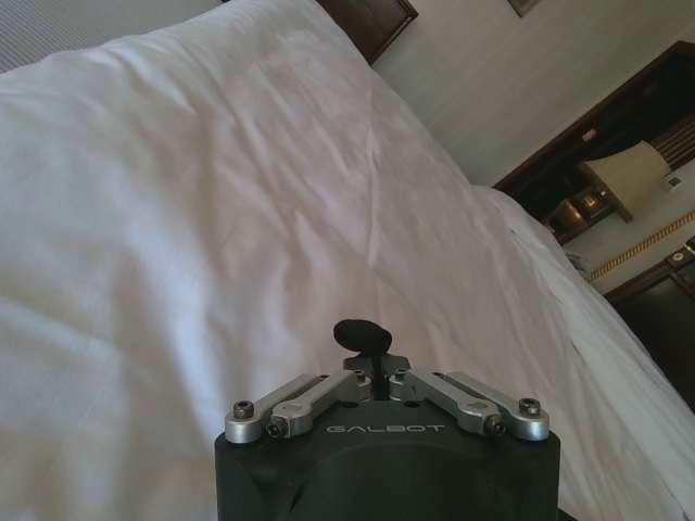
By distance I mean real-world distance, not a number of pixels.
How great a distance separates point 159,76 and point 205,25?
0.762 ft

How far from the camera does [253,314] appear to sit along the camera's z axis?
273mm

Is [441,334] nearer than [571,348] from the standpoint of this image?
Yes

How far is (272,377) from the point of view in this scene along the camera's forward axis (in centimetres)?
25.5

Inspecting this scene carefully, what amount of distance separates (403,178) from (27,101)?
23.52 inches

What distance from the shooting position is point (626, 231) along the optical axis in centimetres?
243.4

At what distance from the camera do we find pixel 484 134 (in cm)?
348.3

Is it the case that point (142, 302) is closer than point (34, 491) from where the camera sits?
No

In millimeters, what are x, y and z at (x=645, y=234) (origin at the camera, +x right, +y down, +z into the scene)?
(1613, -175, 2322)

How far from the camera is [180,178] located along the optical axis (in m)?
0.289

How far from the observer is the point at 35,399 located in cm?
16.3

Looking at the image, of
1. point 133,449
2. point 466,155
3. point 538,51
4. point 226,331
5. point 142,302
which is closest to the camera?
point 133,449

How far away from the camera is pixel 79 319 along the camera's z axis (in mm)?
193

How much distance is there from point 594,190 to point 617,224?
0.248 m

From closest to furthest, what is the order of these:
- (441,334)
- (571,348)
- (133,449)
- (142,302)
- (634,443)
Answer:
(133,449), (142,302), (441,334), (634,443), (571,348)

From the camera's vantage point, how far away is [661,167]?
2.237 metres

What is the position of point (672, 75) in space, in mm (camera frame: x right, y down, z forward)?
(2317, -1378, 3055)

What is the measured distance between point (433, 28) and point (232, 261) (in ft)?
10.894

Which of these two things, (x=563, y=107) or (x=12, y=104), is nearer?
(x=12, y=104)

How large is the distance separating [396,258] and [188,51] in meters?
0.308

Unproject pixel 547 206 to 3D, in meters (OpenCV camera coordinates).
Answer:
(1.676, -0.511, 3.618)

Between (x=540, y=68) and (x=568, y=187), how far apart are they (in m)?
0.971

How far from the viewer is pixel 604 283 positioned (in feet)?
7.654
